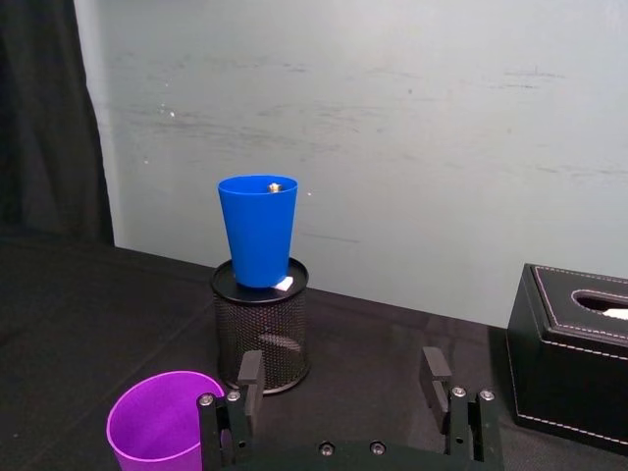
As the crow flies, the purple cup at <153, 431> to the blue cup at <258, 215> is 158 mm.
The estimate for the length of the blue cup at <258, 215> is 95 mm.
In reality, the blue cup at <258, 215> is 49 mm wide.
From the lens, the blue cup at <258, 215> is about 280 mm away.
